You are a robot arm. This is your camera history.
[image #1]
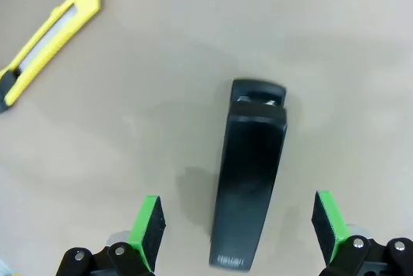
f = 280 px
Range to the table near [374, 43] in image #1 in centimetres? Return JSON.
{"answer_cm": 15.9}
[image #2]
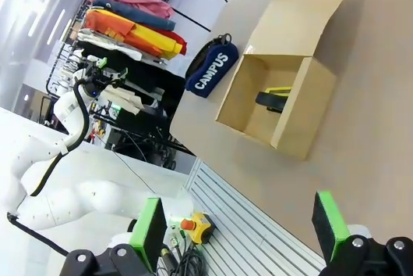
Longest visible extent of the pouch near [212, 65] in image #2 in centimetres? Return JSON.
{"answer_cm": 21.4}
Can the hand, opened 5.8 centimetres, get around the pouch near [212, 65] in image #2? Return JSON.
{"answer": false}
